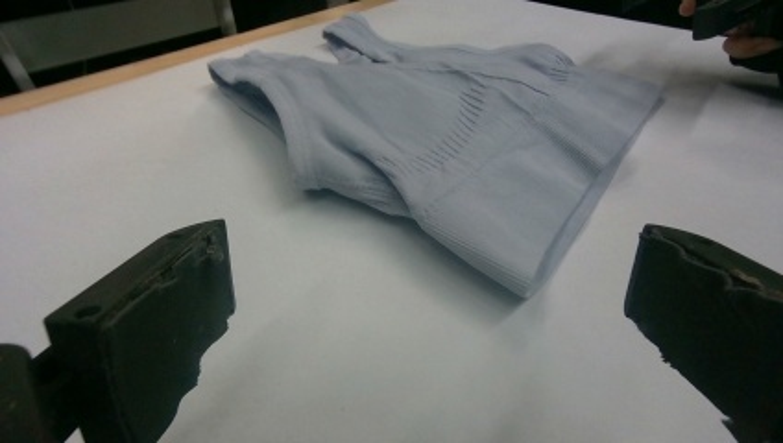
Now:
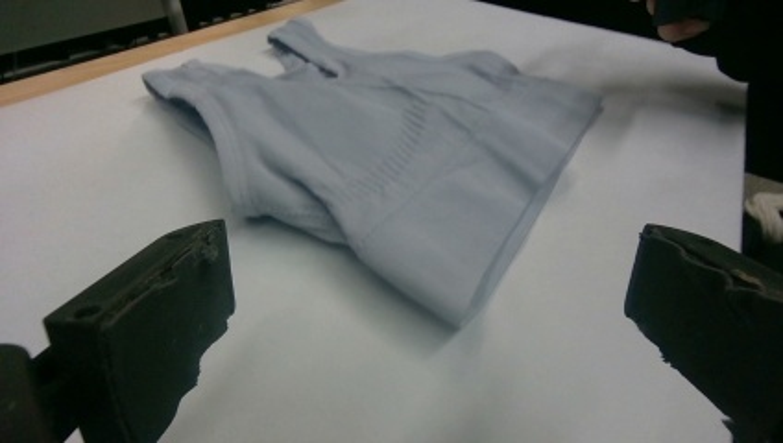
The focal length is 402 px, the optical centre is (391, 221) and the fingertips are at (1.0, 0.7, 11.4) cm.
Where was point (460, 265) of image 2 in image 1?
[523, 241]
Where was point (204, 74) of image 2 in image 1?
[266, 61]
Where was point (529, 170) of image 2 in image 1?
[590, 154]
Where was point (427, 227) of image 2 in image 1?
[488, 203]
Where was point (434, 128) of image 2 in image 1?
[493, 110]
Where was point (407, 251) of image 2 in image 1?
[470, 223]
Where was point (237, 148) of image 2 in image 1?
[301, 123]
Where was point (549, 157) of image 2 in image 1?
[611, 143]
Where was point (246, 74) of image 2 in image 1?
[307, 60]
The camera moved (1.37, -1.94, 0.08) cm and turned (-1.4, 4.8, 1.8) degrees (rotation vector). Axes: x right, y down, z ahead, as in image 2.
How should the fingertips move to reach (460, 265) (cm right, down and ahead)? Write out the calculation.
Match in image 1: (523, 241)
Lens distortion: small
With the camera's turn undone = (523, 241) rotated by (1.4, -4.8, -1.8) degrees = (487, 227)
Parallax in y = 227 − 265 = -38 px
Pixels from centre = 227 − 221 = 6 px
Depth = (focal length × move down − pixels from centre × move ahead) / parallax = (402 × (-1.94) − 6 × 0.08) / (-38) = (-779.88 − 0.48) / (-38) = -780.36 / (-38) = 20.5 cm
Right of the camera = (x − centre x) × depth / focal length = (460 − 391) × 20.5 / 402 = 3.5 cm
Down from the camera = (y − centre y) × depth / focal length = (265 − 221) × 20.5 / 402 = 2.2 cm
Offset = (right, down, depth) − fingertips = (3.5, 2.2, 20.5) − (1.0, 0.7, 11.4) = (2.5, 1.5, 9.1) cm
Would the fingertips close on that exact spot? no
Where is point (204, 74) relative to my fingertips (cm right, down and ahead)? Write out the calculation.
Match in image 1: (266, 61)
Lens distortion: small
With the camera's turn undone = (266, 61) rotated by (1.4, -4.8, -1.8) degrees = (221, 49)
Parallax in y = 49 − 74 = -25 px
Pixels from centre = 49 − 221 = -172 px
Depth = (focal length × move down − pixels from centre × move ahead) / parallax = (402 × (-1.94) − (-172) × 0.08) / (-25) = (-779.88 − (-13.76)) / (-25) = -766.12 / (-25) = 30.6 cm
Right of the camera ≈ -14.4 cm
Down from the camera ≈ -11.3 cm
Offset = (right, down, depth) − fingertips = (-14.4, -11.3, 30.6) − (1.0, 0.7, 11.4) = (-15.4, -12.0, 19.2) cm
Would the fingertips close on that exact spot? no
